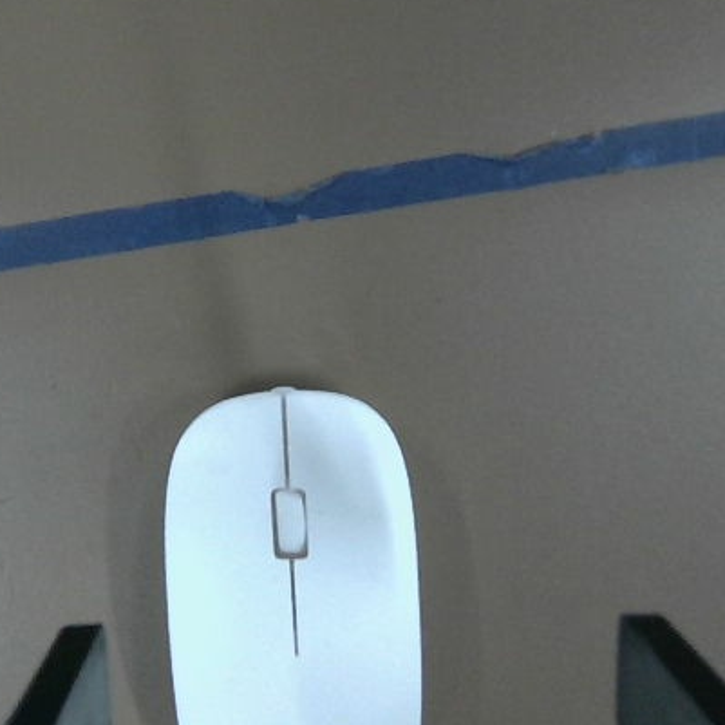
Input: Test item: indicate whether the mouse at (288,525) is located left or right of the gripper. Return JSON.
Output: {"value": "left"}
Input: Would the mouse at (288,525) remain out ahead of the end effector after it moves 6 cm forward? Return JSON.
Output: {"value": false}
